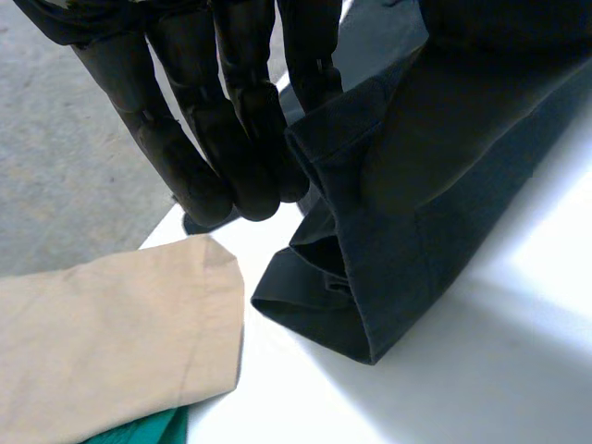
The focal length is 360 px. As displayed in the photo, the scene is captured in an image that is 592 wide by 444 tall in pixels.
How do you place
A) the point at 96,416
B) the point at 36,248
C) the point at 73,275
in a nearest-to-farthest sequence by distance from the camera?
the point at 96,416, the point at 73,275, the point at 36,248

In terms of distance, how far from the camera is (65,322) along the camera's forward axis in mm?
260

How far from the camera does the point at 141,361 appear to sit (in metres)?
0.24

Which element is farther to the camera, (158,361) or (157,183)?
(157,183)

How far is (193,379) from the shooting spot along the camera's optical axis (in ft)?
0.74

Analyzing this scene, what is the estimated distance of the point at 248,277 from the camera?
11.77 inches

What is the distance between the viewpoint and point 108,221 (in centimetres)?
55.3

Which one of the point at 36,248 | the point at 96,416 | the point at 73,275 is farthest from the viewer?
the point at 36,248

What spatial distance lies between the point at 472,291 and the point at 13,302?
317mm

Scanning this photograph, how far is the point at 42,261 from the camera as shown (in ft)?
1.67

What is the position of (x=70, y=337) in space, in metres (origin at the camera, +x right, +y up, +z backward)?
(-0.157, -0.078, -0.250)

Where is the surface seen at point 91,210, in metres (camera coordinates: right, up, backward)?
(-0.306, 0.022, -0.536)

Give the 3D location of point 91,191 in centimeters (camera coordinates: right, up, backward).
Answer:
(-30.4, 5.0, -53.3)

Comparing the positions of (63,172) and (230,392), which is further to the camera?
(63,172)

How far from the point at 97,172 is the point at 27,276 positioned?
0.28 metres

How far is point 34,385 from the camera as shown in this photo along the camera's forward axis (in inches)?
8.62

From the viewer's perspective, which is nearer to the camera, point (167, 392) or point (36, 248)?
point (167, 392)

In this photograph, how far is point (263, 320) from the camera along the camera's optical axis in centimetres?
24.8

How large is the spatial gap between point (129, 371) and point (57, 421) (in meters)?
0.04

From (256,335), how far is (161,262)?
12.1cm

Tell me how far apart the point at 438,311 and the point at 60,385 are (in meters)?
0.23

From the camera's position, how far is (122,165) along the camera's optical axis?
55.5 cm

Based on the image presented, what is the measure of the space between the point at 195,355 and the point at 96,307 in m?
0.09
